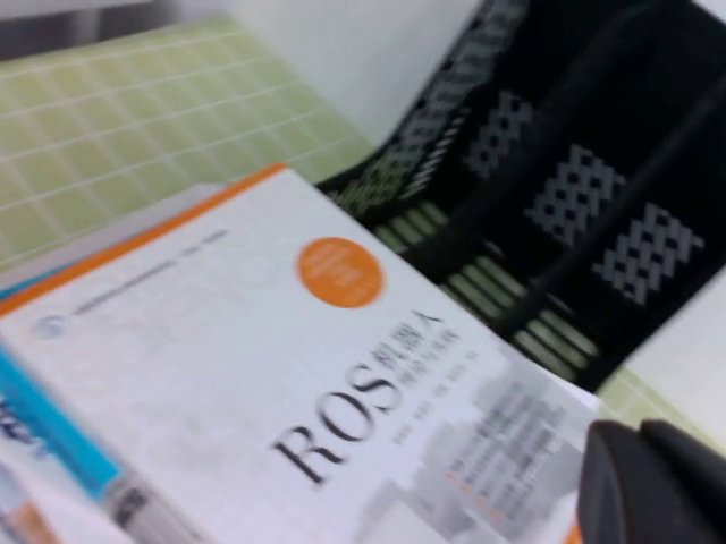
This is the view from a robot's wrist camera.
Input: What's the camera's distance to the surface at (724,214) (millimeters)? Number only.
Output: 518
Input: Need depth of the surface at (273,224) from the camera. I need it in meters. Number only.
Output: 0.380
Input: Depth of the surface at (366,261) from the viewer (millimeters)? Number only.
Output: 384
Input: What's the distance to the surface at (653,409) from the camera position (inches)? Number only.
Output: 23.2
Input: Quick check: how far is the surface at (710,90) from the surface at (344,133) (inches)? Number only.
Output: 13.4
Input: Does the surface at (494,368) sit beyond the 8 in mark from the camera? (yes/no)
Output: Yes.
